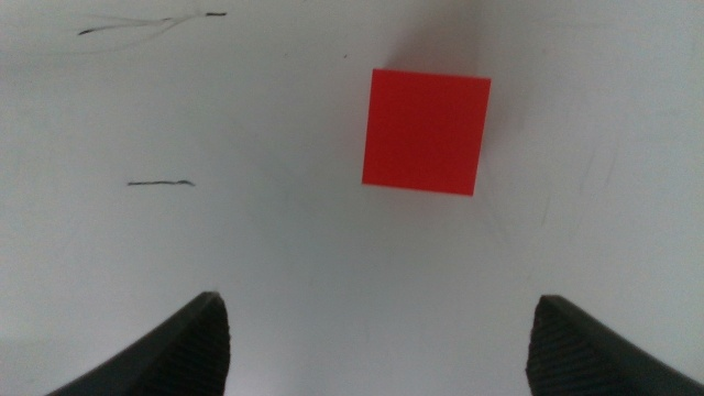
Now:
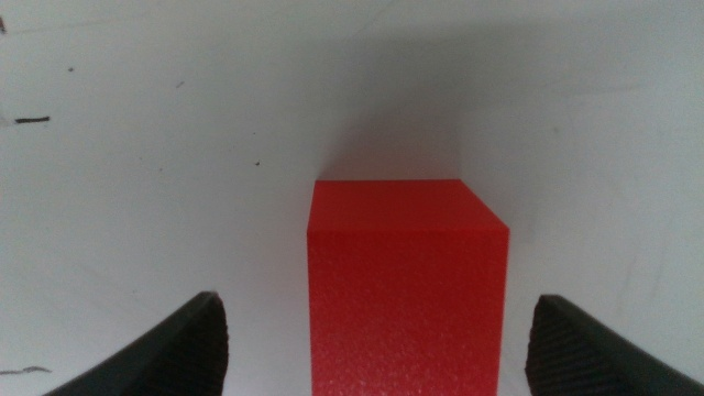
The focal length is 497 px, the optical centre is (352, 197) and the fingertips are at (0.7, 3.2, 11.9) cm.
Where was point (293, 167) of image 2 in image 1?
[367, 60]
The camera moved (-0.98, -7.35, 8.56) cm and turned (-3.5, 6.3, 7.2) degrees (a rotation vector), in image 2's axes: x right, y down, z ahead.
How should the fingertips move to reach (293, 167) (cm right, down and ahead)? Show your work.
Match in image 1: (367, 60)
Lens distortion: small
Corrected for the turn = (367, 60) rotated by (3.5, -6.3, -7.2) degrees = (292, 29)
Disparity in y = 29 - 167 = -138 px
Pixels from centre = 29 - 197 = -168 px
Depth = (focal length * move down - pixels from centre * move ahead) / disparity = (497 * (-7.35) - (-168) * 8.56) / (-138) = (-3652.95 - (-1438.08)) / (-138) = -2214.87 / (-138) = 16.0 cm
Right of the camera = (x - centre x) * depth / focal length = (293 - 352) * 16.0 / 497 = -1.9 cm
Down from the camera = (y - centre y) * depth / focal length = (167 - 197) * 16.0 / 497 = -1.0 cm
Offset = (right, down, depth) - fingertips = (-1.9, -1.0, 16.0) - (0.7, 3.2, 11.9) = (-2.6, -4.2, 4.1) cm
If I closed now, would that point be between the fingertips? no
